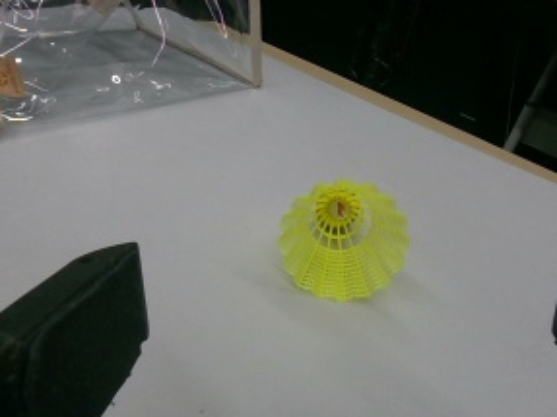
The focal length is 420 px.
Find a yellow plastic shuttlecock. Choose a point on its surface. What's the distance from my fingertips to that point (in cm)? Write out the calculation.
Where the fingertips would meet: pixel (346, 264), depth: about 11.2 cm
Yellow plastic shuttlecock: pixel (344, 237), depth: about 23.8 cm
Forward = object depth - fingertip depth = 23.8 - 11.2 = 12.6 cm
Right of the fingertips: about 0.9 cm
Down from the fingertips: about -0.6 cm
Total distance = sqrt(forward^2 + right^2 + down^2) = sqrt(12.6^2 + 0.9^2 + (-0.6)^2) = 12.6 cm
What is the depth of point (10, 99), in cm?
29.2
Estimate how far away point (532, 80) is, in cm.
155.2
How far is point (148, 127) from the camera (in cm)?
33.1
